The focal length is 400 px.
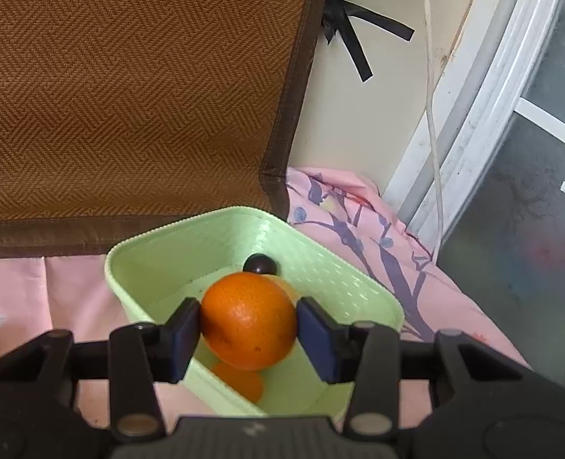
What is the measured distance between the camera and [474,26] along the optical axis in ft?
1.606

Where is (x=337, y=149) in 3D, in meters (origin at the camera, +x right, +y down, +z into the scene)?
(0.076, -0.109, 0.530)

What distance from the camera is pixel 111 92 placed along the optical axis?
0.308m

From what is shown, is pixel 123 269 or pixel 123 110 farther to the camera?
pixel 123 110

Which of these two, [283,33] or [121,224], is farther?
[283,33]

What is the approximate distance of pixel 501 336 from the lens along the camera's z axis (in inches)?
16.03

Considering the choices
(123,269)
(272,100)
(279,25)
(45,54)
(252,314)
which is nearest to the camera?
(252,314)

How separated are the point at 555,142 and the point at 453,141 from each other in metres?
0.175

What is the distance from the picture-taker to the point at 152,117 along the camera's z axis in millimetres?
342

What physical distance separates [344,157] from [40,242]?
0.409 m

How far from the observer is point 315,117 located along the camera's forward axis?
1.566ft

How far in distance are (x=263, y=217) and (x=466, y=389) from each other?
0.287m

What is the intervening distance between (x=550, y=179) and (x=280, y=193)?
36.7cm

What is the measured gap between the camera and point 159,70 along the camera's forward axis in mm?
320

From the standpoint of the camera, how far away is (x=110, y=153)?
349 millimetres

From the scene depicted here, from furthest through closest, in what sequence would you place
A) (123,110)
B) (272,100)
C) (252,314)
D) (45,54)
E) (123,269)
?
(272,100), (123,110), (45,54), (123,269), (252,314)

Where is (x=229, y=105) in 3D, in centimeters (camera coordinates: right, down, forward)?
(-5.2, -12.2, 37.5)

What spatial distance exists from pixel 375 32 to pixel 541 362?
50.6 cm

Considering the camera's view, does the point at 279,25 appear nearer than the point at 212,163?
Yes

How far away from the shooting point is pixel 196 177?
1.337 ft

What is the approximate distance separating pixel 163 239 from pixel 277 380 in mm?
127

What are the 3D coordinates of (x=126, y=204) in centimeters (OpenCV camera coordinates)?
(-14.5, -2.3, 34.7)

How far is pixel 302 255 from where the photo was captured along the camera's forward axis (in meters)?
0.335
